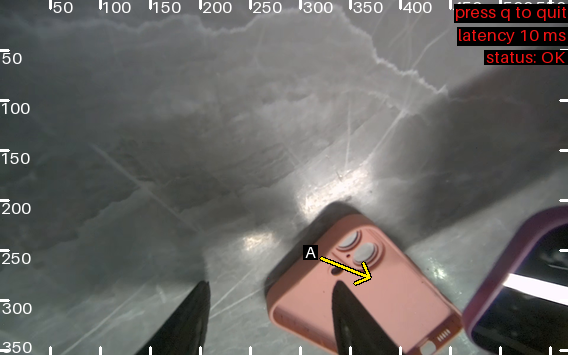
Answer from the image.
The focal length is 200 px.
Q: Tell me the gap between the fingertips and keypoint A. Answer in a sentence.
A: It's 0.068 m.
